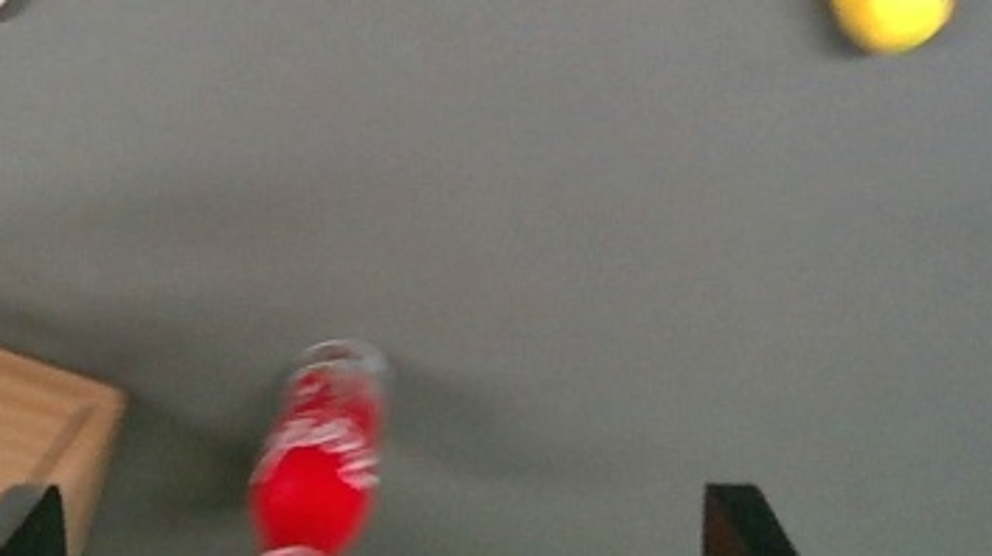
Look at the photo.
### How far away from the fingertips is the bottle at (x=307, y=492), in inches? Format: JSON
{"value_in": 13.3}

